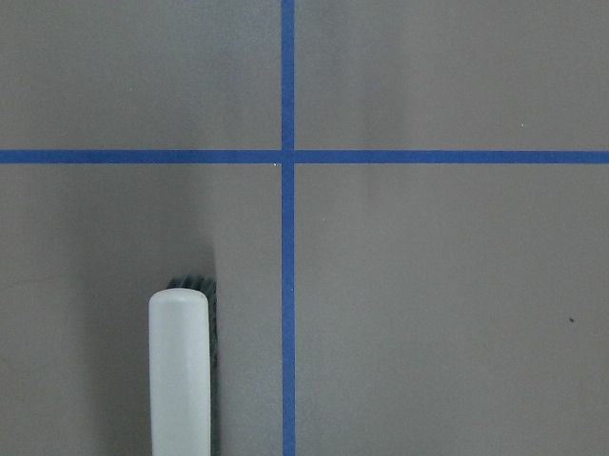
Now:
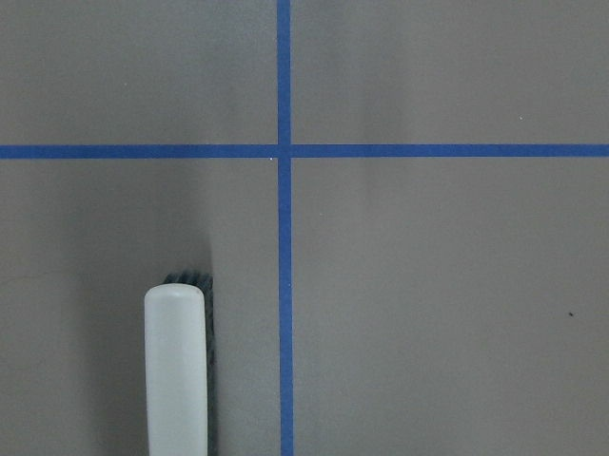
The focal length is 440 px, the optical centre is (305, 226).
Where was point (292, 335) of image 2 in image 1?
[295, 340]
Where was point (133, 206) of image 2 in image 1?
[138, 211]
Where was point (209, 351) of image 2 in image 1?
[212, 355]
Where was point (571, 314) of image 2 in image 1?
[571, 320]
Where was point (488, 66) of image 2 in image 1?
[490, 73]
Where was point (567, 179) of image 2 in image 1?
[568, 185]
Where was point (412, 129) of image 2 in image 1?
[415, 136]
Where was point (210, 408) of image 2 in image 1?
[213, 411]
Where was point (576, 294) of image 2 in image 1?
[576, 299]
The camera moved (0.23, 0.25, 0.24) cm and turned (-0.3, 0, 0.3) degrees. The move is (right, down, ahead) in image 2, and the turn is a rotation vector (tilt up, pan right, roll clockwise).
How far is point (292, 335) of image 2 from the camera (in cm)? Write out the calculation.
Same point in image 1: (295, 340)
Lens distortion: small
With the camera's turn undone = (295, 340) rotated by (0.3, 0, -0.3) degrees = (296, 338)
Parallax in x = 296 - 292 = 4 px, too small to triangulate
Depth by eye ≈ 34.1 cm
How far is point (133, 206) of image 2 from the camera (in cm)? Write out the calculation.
Same point in image 1: (138, 211)
Lens distortion: small
With the camera's turn undone = (138, 211) rotated by (0.3, 0, -0.3) degrees = (138, 210)
Parallax in x = 138 - 133 = 5 px, too small to triangulate
Depth by eye ≈ 32.8 cm
